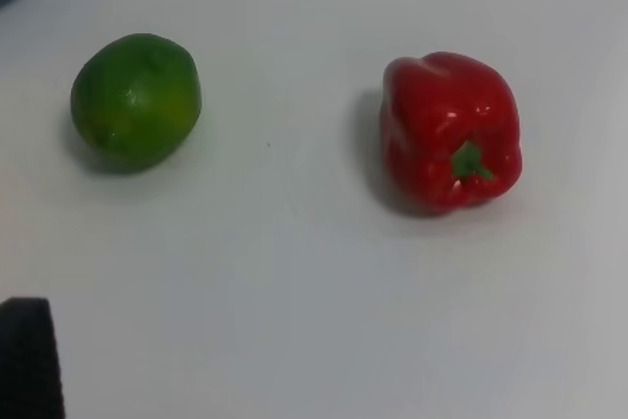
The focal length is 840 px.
how far sideways is the lime from the tool tip
Use metres.
Answer: left by 0.121
fingertips to the lime, forward component along the approach axis only? Use metres. Digits only.
Answer: 0.320
